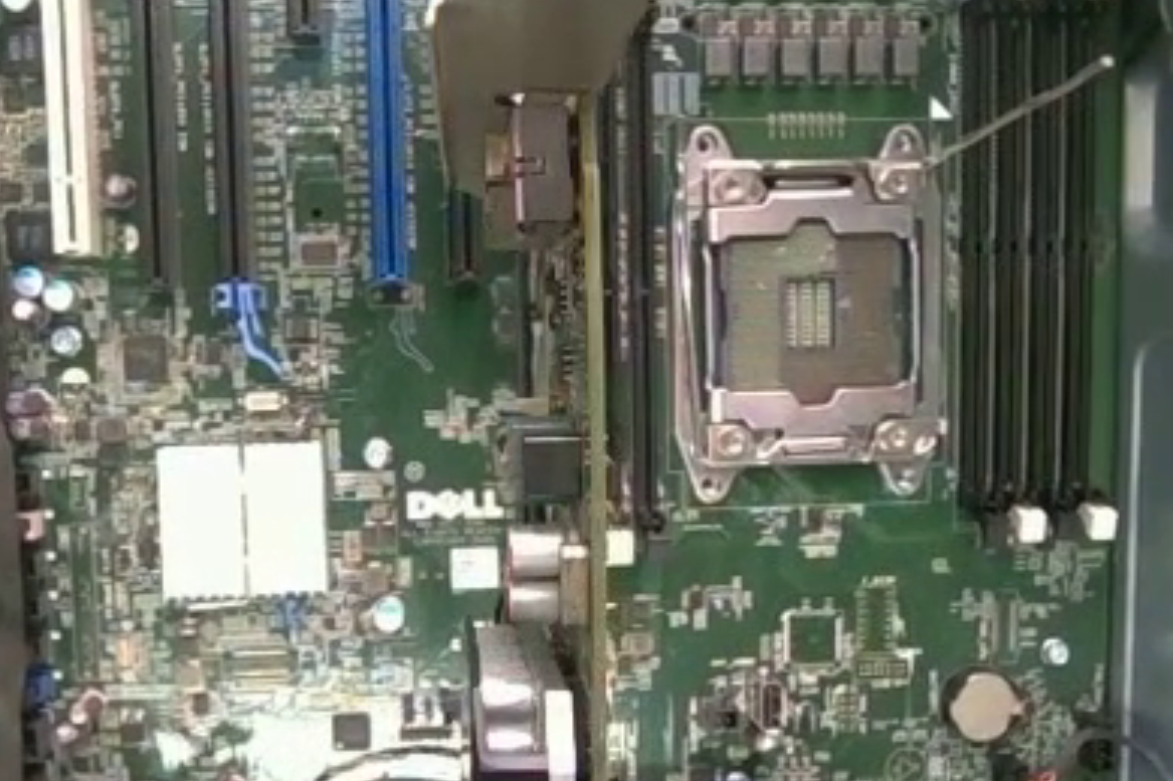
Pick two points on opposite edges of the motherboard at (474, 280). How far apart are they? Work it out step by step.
Actual size ≈ 30.3 cm
Opposite edges: (10, 283), (1110, 277)
Apparent size = √((1110 − 10)² + (283 − 277)²) = 1100 px
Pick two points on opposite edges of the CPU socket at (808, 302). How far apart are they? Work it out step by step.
Actual size ≈ 8.3 cm
Opposite edges: (808, 161), (808, 462)
Apparent size = 462 − 161 = 301 px
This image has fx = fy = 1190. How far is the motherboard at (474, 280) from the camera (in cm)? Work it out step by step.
Distance = focal length × actual size ÷ apparent size = 1190 × 30.3 ÷ 1100 = 32.8 cm
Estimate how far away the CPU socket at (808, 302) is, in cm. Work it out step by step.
Distance = focal length × actual size ÷ apparent size = 1190 × 8.3 ÷ 301 = 32.8 cm
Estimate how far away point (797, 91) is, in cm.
32.5
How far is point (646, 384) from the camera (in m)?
0.328
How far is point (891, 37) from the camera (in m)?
0.325
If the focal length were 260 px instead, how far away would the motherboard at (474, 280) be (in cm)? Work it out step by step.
Distance = focal length × actual size ÷ apparent size = 260 × 30.3 ÷ 1100 = 7.2 cm
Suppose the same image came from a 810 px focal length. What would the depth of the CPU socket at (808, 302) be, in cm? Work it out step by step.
Distance = focal length × actual size ÷ apparent size = 810 × 8.3 ÷ 301 = 22.3 cm
